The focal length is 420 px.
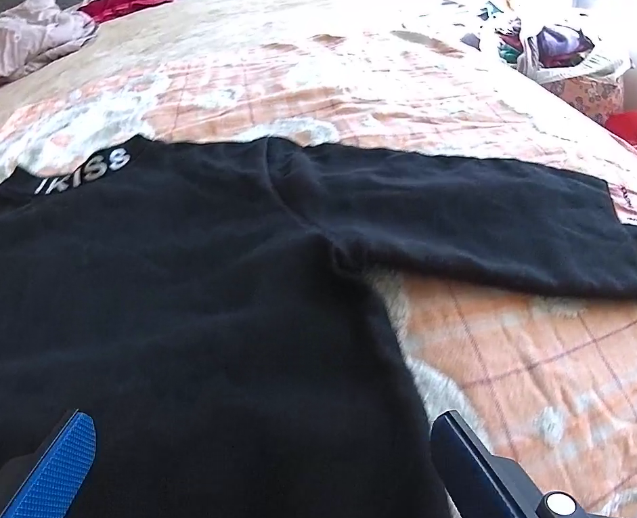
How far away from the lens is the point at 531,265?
0.710 feet

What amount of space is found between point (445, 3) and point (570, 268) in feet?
5.16

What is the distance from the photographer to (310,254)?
220 mm

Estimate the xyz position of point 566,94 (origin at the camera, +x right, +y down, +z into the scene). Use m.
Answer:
(0.824, -0.550, 1.111)

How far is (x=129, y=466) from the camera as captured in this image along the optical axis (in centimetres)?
14.4

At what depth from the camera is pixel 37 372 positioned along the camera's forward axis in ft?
0.58

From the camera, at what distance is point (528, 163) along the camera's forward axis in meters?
0.29

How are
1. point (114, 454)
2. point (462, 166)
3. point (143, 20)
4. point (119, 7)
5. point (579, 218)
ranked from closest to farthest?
point (114, 454) < point (579, 218) < point (462, 166) < point (143, 20) < point (119, 7)

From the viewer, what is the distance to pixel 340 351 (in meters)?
0.18

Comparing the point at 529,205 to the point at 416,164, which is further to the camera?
the point at 416,164

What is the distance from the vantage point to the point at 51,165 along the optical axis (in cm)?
36.9

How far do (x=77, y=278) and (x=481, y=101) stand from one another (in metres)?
0.41

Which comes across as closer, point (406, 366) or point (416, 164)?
point (406, 366)

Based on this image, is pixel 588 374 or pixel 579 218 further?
pixel 579 218

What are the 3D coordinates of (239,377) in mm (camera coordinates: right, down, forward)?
(-35, 52, 176)

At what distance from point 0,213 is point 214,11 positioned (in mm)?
915

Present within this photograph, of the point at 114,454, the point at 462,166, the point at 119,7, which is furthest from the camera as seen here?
the point at 119,7

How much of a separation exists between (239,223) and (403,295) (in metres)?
0.11

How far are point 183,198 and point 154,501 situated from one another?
208 millimetres

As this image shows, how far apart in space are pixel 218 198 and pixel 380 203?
0.358 feet

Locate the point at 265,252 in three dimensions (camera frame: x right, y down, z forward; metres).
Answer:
(-0.030, -0.004, 0.229)

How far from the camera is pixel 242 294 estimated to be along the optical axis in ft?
0.69

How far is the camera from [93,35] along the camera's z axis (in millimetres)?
986
